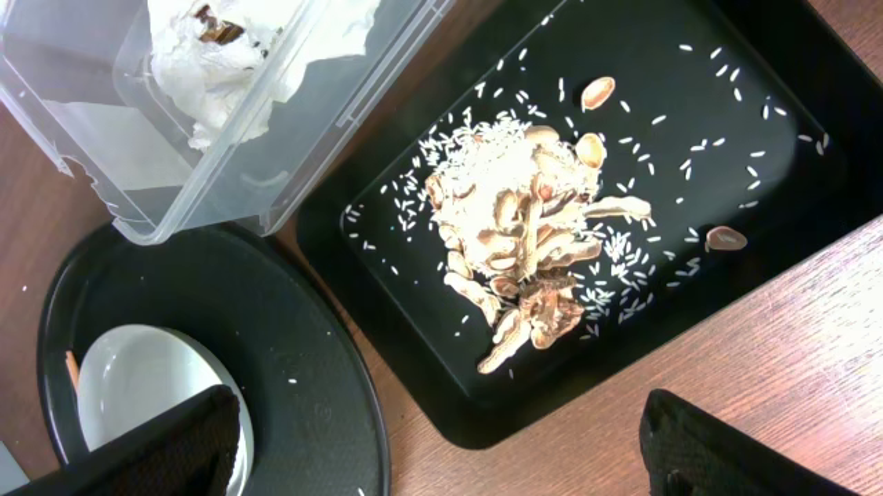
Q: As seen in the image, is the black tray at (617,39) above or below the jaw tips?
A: above
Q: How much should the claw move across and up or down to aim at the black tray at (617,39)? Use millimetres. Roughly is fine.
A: 97 right and 74 up
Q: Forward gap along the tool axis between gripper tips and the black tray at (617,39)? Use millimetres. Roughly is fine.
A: 197
